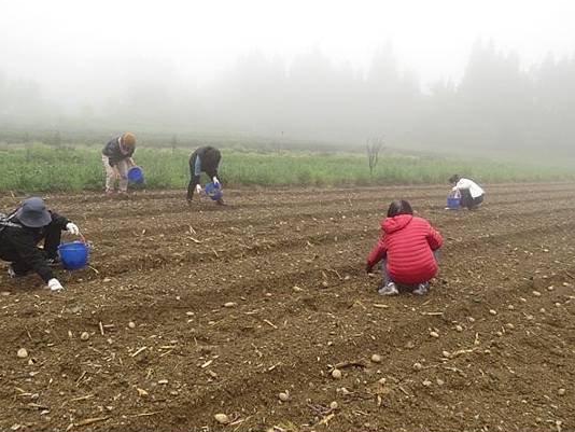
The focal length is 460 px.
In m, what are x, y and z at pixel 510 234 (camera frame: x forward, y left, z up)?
(9.40, -4.61, -0.38)

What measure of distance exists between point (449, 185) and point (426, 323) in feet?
46.4

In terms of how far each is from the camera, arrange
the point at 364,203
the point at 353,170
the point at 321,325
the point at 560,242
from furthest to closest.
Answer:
the point at 353,170 → the point at 364,203 → the point at 560,242 → the point at 321,325

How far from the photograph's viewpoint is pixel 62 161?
15.6 metres

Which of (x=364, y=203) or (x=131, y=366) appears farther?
(x=364, y=203)

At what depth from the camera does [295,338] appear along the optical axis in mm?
4376

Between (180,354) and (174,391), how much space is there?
55 centimetres

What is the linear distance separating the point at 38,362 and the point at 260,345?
187cm

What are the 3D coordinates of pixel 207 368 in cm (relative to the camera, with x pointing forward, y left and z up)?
(382, 67, -128)

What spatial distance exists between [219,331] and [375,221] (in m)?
5.99

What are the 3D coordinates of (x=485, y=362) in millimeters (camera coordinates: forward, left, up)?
(4219, -1830, -1357)

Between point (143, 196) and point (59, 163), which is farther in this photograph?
point (59, 163)

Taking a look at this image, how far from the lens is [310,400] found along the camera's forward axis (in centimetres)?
352

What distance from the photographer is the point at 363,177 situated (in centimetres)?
1668

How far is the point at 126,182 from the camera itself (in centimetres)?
1040

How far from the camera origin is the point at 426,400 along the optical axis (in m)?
3.60

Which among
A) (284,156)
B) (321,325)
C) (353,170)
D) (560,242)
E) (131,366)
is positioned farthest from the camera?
(284,156)

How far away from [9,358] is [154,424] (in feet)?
5.28

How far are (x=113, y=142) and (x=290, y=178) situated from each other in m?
6.41

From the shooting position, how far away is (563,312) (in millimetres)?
5529

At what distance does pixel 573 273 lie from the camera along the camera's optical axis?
7.14 metres

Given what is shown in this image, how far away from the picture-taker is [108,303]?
4.81 metres
